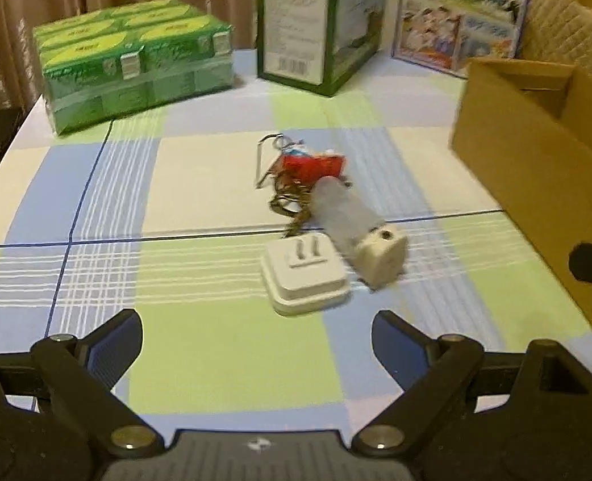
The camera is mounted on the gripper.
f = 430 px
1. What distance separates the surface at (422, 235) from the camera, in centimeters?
Approx. 40.6cm
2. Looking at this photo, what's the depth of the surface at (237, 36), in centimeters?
Approx. 140.5cm
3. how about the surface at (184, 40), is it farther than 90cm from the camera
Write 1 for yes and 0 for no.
0
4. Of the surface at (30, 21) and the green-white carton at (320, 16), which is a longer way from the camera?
The surface at (30, 21)
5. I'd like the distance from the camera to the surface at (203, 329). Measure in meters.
Approx. 0.314m
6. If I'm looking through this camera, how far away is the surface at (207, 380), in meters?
Approx. 0.283m
